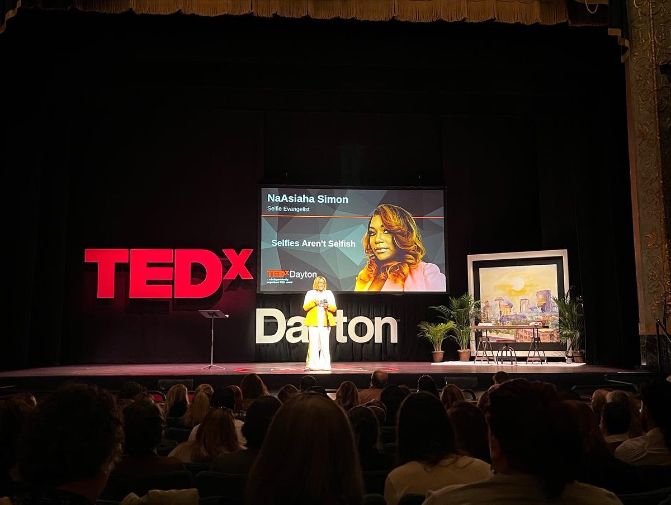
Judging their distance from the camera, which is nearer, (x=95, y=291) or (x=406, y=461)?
(x=406, y=461)

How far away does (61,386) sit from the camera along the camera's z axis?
1.49 meters

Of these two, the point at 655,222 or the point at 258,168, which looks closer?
the point at 655,222

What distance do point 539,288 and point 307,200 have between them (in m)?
4.45

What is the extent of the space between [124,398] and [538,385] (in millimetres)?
3518

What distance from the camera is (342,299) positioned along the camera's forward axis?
12062 mm

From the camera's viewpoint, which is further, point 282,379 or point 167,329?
point 167,329

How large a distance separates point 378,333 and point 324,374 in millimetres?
3962

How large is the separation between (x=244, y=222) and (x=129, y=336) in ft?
9.48

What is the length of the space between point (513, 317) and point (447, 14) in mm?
5807

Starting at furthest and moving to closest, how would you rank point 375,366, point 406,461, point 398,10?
1. point 375,366
2. point 398,10
3. point 406,461

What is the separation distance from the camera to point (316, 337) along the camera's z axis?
369 inches

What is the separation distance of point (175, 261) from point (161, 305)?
33.3 inches

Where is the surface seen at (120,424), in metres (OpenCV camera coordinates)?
(-0.49, 0.39, 1.46)

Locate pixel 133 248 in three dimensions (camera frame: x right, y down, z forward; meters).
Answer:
(-3.65, -0.07, 11.57)

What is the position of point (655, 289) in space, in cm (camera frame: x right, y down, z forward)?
(391, 45, 781)

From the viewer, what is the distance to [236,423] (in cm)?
351

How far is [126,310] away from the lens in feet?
37.7

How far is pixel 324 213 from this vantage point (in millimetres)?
11727

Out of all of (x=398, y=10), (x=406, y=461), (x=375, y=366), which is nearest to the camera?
(x=406, y=461)

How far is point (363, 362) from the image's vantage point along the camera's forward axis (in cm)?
1179

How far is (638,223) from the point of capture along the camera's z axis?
26.3 ft

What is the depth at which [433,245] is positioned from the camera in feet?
38.6
